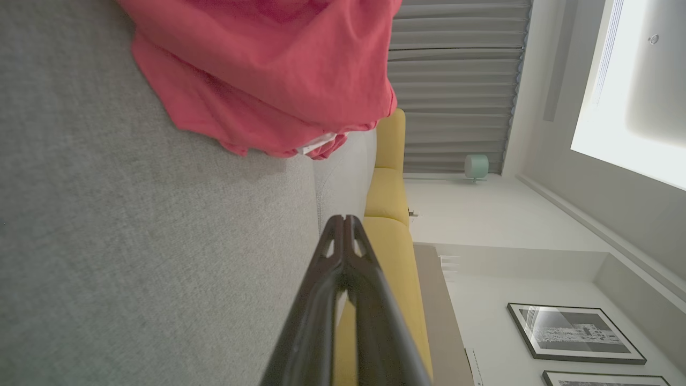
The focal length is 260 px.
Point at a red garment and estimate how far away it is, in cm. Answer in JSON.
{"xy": [263, 68], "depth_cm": 10.4}
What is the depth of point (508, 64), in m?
3.068
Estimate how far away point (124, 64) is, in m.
0.113
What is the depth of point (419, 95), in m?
3.347
